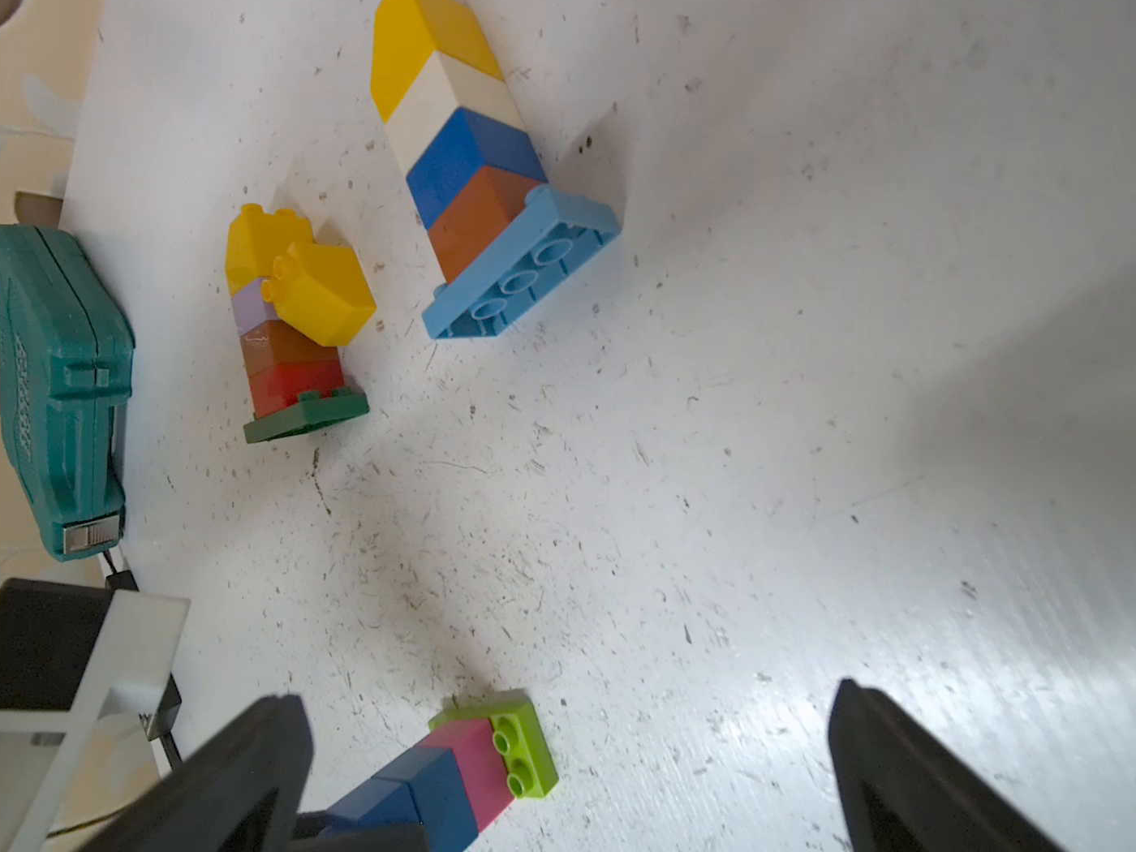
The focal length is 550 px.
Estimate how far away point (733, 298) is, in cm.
15.4
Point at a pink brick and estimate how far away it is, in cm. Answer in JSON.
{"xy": [462, 736], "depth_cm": 21.2}
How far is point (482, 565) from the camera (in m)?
0.229
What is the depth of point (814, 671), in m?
0.154
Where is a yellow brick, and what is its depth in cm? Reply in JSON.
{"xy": [424, 22], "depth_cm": 16.7}
